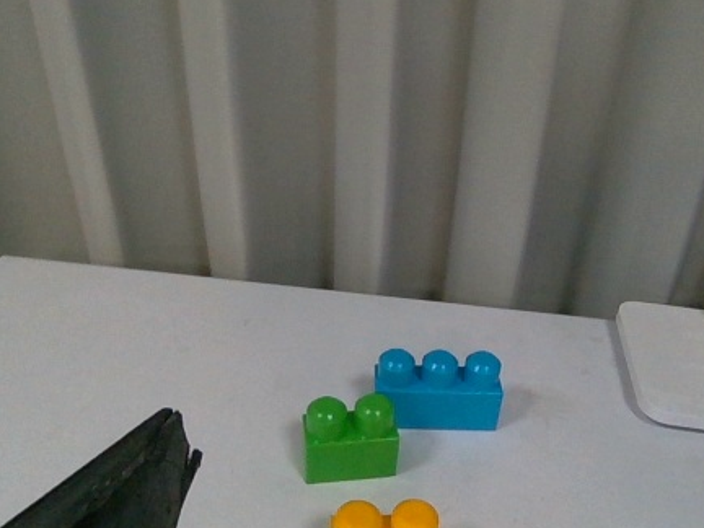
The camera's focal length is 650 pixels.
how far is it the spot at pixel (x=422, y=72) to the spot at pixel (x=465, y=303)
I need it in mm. Around 243 millimetres, point to point.
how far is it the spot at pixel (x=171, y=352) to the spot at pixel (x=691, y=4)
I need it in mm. Around 534 millimetres, point to point.
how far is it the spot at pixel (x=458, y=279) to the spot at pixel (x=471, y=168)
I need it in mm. Around 125 millimetres, point to point.
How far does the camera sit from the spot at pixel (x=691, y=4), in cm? 54.4 centimetres or so.
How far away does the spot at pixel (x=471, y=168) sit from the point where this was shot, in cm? Approximately 63.0 centimetres.
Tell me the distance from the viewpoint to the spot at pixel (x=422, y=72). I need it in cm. I'd estimate 62.2 centimetres.
